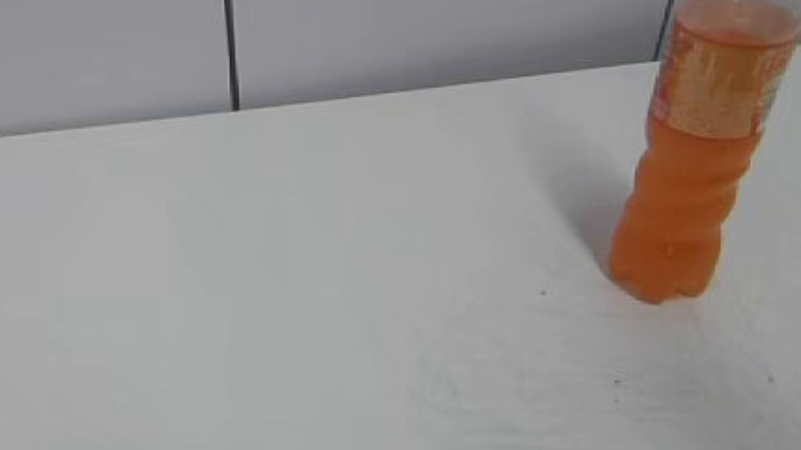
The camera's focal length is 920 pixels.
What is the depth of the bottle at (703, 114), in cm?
45.6
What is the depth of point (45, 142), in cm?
69.9
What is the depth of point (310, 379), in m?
0.507
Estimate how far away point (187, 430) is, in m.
0.482
